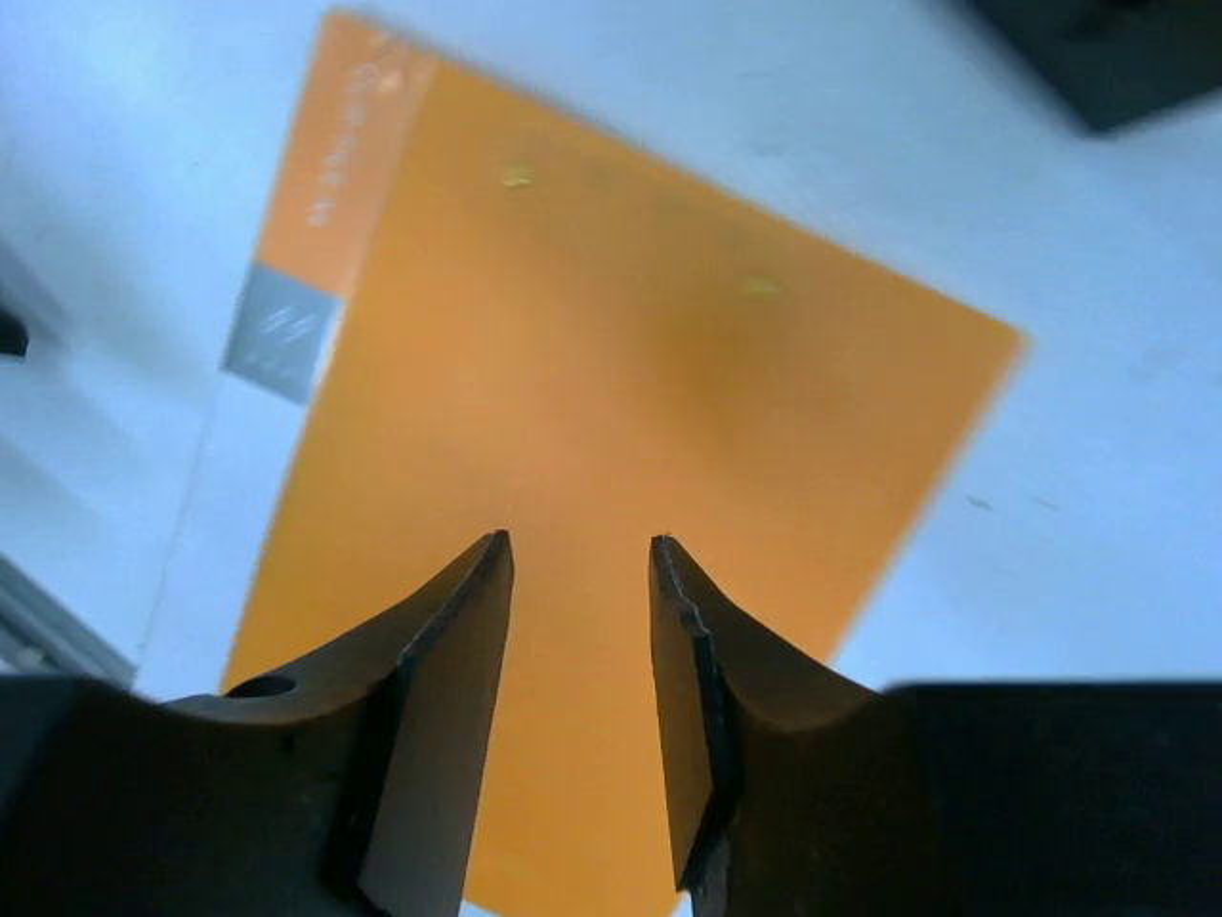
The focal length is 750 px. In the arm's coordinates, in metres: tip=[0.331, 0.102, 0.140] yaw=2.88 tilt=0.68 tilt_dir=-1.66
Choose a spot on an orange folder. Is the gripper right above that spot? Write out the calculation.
Orange folder: pixel (631, 383)
Where the gripper would land: (643, 440)
Offset right in the image ≈ -0.004 m
Offset up in the image ≈ 0.021 m
Image right, in the arm's axes = (cos(yaw), sin(yaw)) = (cos(2.88), sin(2.88)) = (-0.966, 0.259)
Image up, in the arm's axes = (-sin(yaw), cos(yaw)) = (-0.259, -0.966)
Move = offset right × image right + offset up × image up = -0.004 × (-0.966, 0.259) + 0.021 × (-0.259, -0.966) = (-0.002, -0.021) m
Target = tip + move = (0.331, 0.102) + (-0.002, -0.021) = (0.329, 0.081) m
Distance to move = √((-0.002)² + (-0.021)²) = 0.021 m
Lined up (within 0.02 m)? 0.021 ≥ 0.02, so no
